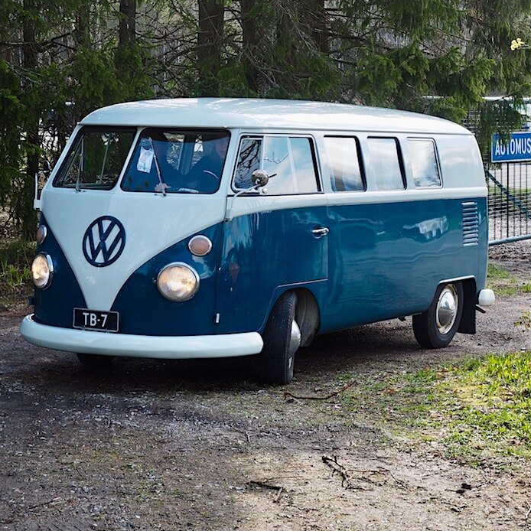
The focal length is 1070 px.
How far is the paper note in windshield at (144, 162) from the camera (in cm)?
756.2
